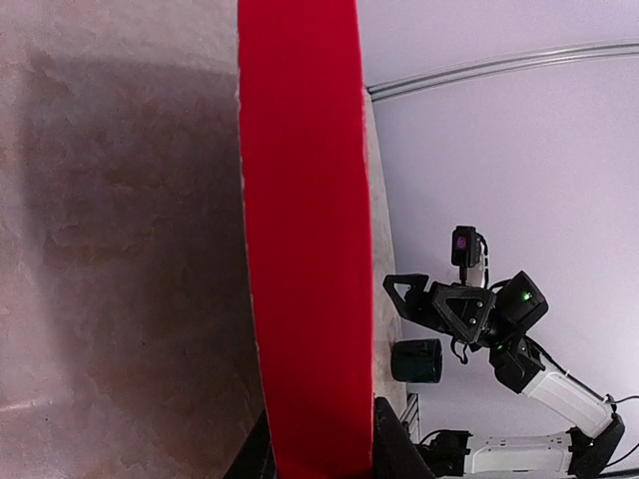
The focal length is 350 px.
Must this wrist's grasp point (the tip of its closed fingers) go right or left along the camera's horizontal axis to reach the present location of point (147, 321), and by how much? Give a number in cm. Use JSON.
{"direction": "left", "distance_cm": 12.0}

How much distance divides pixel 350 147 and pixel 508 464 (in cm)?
69.0

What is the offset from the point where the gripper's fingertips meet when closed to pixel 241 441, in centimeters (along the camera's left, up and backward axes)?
(7.2, -12.9, -18.0)

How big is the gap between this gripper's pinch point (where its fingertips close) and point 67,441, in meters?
0.173

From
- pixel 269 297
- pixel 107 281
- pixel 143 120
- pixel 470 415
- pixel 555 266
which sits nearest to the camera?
pixel 269 297

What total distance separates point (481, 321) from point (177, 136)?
0.369 metres

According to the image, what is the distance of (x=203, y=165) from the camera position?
284 mm

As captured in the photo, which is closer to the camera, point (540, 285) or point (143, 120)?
point (143, 120)

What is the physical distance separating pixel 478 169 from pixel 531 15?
0.367 metres

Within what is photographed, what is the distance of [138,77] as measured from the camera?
226 mm

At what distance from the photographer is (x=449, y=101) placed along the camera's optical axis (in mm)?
731

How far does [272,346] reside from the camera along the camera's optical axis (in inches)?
2.40

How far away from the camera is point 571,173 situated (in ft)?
1.981

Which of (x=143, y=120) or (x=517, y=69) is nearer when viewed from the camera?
(x=143, y=120)

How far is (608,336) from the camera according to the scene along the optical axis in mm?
558

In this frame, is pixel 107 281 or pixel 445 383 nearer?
pixel 107 281

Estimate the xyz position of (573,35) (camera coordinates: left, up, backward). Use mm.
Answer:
(-545, 441, -530)

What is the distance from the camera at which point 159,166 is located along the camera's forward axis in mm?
242

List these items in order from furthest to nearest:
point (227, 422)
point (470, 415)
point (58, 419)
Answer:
point (470, 415) > point (227, 422) > point (58, 419)

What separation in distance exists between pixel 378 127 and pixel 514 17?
1.367 ft

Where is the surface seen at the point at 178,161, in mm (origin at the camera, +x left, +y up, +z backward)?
(113, 63, -260)

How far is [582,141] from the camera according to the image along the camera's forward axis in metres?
0.587

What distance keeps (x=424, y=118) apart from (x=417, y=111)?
0.99 inches

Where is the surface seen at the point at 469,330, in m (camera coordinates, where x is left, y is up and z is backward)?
(-0.172, -0.104, -0.373)

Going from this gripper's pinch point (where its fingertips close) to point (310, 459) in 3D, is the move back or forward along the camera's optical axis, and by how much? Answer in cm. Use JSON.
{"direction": "back", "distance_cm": 3.1}

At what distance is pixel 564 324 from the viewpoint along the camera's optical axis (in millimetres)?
612

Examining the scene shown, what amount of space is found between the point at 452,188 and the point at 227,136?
22.25 inches
